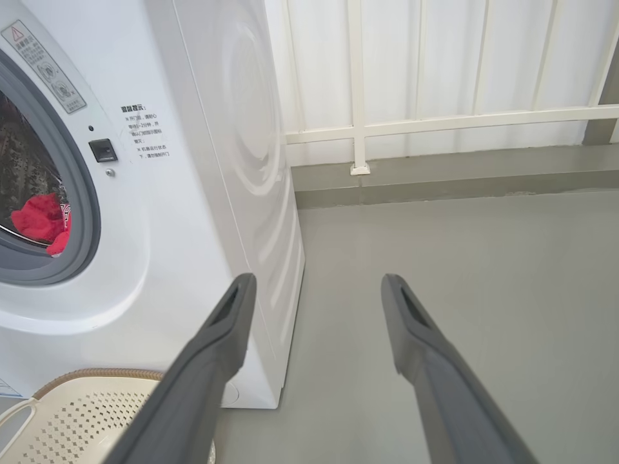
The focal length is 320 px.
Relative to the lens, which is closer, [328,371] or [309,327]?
[328,371]

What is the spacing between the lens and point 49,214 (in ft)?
1.541

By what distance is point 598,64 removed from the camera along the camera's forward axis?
960mm

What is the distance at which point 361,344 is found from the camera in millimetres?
630

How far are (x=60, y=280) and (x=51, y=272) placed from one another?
1.5 cm

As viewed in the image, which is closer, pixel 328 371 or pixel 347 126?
pixel 328 371

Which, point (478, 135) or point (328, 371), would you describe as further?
point (478, 135)

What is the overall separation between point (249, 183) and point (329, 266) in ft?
1.522

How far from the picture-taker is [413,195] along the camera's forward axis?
1.075 metres

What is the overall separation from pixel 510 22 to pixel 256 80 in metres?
0.919

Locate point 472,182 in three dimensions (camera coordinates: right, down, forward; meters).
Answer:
(0.532, -0.162, 1.031)

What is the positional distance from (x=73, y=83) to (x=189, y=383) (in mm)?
329

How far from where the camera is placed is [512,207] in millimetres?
966

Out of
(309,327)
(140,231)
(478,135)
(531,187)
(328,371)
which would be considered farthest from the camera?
(478,135)

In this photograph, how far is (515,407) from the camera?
1.603ft

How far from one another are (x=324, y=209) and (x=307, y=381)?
63.2 centimetres

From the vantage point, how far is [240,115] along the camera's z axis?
411mm

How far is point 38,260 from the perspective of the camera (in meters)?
0.447

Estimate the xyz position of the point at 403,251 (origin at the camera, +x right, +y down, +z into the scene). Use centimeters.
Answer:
(25.7, 5.5, 85.9)

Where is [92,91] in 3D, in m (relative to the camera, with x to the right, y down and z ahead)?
(-0.183, -0.119, 0.262)

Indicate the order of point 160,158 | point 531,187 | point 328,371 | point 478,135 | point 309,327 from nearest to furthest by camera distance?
point 160,158
point 328,371
point 309,327
point 531,187
point 478,135

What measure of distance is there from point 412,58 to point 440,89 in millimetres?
141

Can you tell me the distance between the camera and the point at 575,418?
46.1 centimetres
